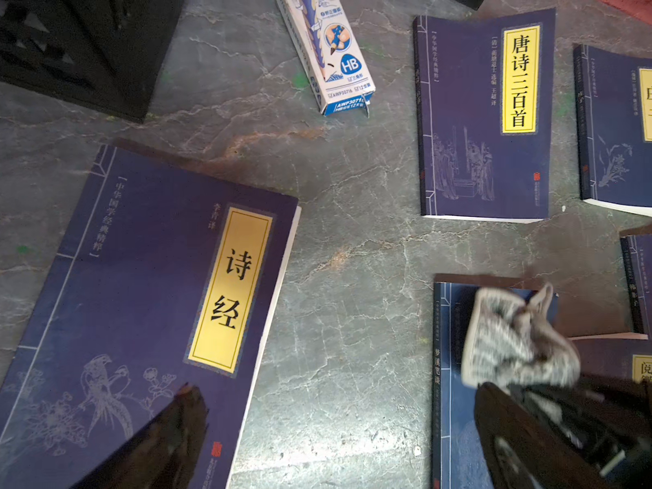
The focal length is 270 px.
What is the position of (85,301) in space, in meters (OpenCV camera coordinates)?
(-0.138, 0.031, 0.167)

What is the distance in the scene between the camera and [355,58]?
8.94 inches

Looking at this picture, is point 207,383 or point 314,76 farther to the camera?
point 314,76

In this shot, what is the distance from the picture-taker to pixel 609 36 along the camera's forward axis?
0.350 m

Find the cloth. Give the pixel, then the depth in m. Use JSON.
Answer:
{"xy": [515, 343], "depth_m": 0.216}

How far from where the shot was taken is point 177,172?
182mm

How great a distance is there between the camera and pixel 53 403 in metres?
0.159

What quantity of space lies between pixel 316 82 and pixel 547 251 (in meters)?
0.285

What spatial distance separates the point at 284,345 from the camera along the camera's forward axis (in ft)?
0.676

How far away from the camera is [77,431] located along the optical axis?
0.524 feet

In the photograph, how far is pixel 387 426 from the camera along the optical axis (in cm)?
22.0

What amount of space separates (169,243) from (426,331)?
0.208 meters

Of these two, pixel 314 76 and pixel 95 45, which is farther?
pixel 314 76

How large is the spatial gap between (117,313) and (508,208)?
12.54 inches

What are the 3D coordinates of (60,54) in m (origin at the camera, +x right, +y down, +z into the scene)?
(-0.140, -0.094, 0.152)

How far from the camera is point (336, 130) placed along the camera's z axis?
0.768ft

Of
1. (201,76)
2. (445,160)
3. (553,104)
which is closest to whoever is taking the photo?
(201,76)

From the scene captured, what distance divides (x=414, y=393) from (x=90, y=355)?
0.742ft
